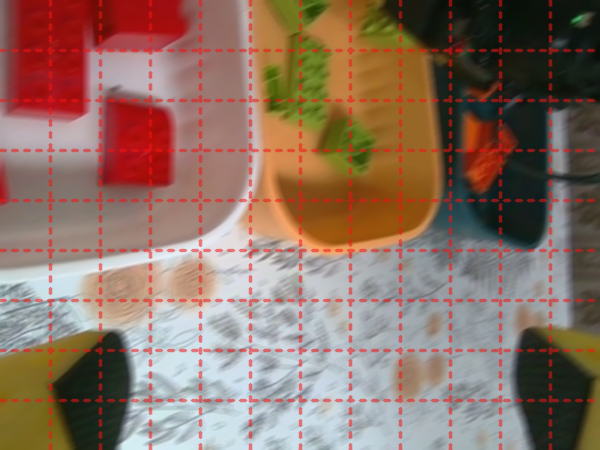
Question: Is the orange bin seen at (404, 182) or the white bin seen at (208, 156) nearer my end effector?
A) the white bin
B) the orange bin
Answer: A

